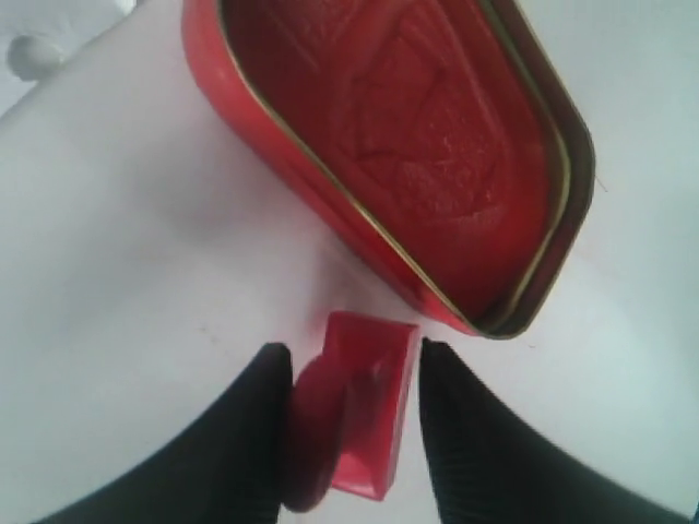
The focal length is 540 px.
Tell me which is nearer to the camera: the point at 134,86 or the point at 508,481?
the point at 508,481

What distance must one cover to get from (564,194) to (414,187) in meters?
0.07

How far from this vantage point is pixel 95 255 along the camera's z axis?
11.3cm

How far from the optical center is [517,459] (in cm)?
8.4

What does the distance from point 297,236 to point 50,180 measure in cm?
5.7

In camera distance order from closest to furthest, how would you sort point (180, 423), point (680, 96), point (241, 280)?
1. point (180, 423)
2. point (241, 280)
3. point (680, 96)

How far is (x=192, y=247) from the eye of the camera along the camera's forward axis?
0.12 meters

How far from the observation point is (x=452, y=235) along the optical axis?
0.16 metres

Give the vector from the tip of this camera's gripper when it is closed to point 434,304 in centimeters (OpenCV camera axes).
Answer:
(2.1, -1.4, 2.3)

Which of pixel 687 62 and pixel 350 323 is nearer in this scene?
pixel 350 323

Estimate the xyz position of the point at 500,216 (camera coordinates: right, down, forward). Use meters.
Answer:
(0.049, -0.007, 0.173)

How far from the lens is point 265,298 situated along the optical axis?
0.14 m

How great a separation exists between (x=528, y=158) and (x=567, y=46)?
0.06 m

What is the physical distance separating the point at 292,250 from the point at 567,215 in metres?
0.10

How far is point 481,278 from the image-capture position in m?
0.17

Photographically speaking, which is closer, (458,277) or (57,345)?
(57,345)

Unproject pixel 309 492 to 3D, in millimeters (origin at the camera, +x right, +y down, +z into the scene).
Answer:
(-7, 47, 101)

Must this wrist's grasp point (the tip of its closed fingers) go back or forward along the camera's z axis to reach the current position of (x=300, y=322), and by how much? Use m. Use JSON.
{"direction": "forward", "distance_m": 0.022}

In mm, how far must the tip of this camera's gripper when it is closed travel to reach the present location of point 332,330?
13

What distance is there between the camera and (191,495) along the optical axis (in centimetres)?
7.8

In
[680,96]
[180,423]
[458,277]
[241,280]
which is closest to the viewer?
[180,423]

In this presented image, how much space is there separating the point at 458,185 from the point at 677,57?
0.18 meters

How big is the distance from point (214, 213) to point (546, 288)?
0.343ft

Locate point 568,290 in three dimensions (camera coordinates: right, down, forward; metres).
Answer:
(0.088, 0.021, 0.215)

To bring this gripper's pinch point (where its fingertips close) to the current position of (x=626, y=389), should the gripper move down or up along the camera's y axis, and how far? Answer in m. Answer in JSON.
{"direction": "down", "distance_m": 0.036}

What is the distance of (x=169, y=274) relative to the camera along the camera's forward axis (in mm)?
122

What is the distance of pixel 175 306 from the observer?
0.401 feet
